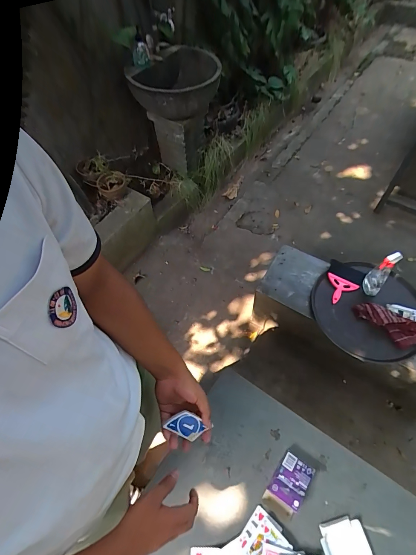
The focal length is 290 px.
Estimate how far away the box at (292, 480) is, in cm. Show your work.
Opposite edges: (302, 461), (275, 509)
Physical size ≈ 12.3 cm
Size in pixels = √((302 − 275)² + (509 − 461)²) = 55 px
Depth = focal length × physical size ÷ size in pixels = 290 × 12.3 ÷ 55 = 64.9 cm
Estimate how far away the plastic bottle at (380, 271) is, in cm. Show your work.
Opposite edges: (398, 251), (367, 295)
Physical size ≈ 21.6 cm
Size in pixels = √((398 − 367)² + (295 − 251)²) = 54 px
Depth = focal length × physical size ÷ size in pixels = 290 × 21.6 ÷ 54 = 116.0 cm
